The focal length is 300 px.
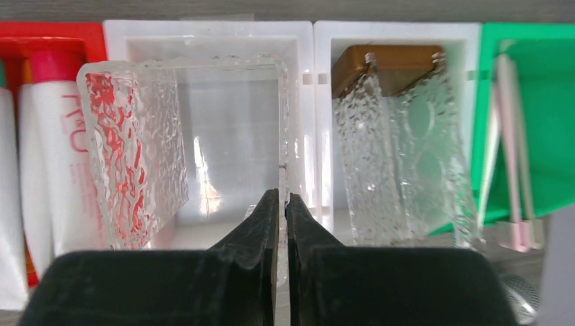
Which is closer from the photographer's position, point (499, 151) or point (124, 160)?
point (124, 160)

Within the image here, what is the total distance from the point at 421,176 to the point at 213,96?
18.5cm

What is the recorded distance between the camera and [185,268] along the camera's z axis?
3.3cm

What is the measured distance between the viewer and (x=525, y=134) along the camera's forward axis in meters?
0.289

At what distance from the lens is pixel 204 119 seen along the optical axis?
255 mm

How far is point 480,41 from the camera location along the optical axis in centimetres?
20.8

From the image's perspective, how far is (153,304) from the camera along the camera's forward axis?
30 millimetres

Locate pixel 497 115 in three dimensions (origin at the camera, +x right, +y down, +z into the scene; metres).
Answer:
(0.200, -0.046, 0.282)

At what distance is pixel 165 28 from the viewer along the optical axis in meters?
0.169

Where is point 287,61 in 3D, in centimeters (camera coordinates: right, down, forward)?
(0.0, -6.6, 19.5)

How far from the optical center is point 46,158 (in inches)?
7.02

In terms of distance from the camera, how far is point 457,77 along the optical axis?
0.216 meters

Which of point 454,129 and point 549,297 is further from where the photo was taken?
point 549,297

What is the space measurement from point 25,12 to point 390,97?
29.9cm

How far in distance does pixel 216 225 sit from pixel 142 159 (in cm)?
13.6

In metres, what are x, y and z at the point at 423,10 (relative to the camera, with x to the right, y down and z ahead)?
(0.128, -0.145, 0.281)

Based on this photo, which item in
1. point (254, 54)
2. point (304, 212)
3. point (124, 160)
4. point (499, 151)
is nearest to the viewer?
point (304, 212)

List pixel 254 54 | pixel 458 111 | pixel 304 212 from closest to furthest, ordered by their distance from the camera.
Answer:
pixel 304 212
pixel 254 54
pixel 458 111

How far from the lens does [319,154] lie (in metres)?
0.200

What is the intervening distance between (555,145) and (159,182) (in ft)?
1.086

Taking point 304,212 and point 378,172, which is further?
point 378,172

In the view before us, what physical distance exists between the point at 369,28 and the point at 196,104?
147mm

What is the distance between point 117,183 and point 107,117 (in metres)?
0.029
